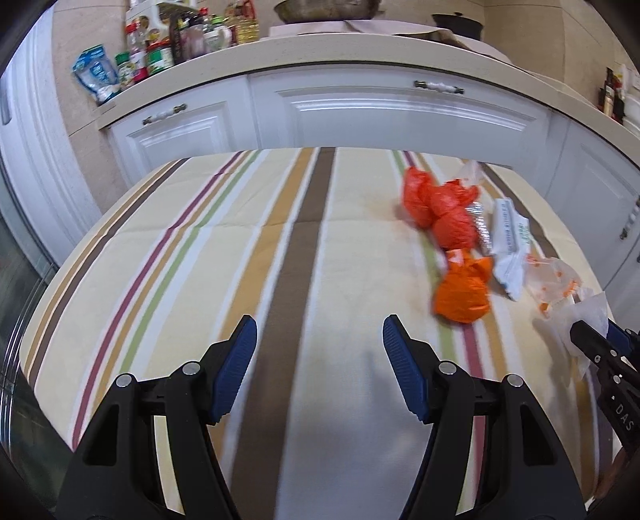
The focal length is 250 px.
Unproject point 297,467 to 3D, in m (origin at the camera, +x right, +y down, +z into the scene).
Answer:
(-0.014, 0.121, 0.105)

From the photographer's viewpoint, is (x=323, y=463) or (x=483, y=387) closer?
(x=483, y=387)

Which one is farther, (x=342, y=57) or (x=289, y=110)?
(x=289, y=110)

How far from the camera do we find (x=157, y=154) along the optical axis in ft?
1.549

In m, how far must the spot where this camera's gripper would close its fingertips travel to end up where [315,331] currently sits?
0.044

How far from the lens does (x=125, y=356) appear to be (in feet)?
0.500

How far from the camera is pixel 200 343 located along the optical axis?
16.6 cm

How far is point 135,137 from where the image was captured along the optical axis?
1.402ft

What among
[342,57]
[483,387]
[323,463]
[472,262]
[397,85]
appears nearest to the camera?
[483,387]

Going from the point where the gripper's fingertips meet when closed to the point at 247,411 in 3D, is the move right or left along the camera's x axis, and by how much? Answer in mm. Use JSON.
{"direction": "left", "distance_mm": 46}

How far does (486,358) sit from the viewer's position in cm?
13.9

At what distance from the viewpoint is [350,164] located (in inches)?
14.11

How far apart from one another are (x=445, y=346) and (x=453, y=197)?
13.4 cm

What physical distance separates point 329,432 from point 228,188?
1.071 feet

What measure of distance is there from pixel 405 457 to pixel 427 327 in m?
0.094

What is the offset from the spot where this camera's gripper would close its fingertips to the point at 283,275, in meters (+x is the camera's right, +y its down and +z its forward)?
(-0.032, -0.021, 0.079)

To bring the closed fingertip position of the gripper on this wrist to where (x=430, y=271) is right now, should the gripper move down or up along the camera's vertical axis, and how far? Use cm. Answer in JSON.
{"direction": "up", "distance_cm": 2.4}

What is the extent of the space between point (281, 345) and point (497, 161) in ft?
2.320

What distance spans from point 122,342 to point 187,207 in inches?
8.19

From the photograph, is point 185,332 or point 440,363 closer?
point 440,363

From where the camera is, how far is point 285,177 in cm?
34.0

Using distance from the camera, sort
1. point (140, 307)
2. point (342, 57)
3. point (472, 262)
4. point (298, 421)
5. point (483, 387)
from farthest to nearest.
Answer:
1. point (342, 57)
2. point (140, 307)
3. point (472, 262)
4. point (298, 421)
5. point (483, 387)

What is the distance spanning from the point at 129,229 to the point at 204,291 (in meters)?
0.211

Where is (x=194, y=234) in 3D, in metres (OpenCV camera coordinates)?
(-0.147, -0.029, 0.260)

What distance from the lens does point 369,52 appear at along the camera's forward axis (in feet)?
1.121

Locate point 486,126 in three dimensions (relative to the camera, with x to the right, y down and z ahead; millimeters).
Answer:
(413, -332, 449)

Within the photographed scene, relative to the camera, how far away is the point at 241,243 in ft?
0.797
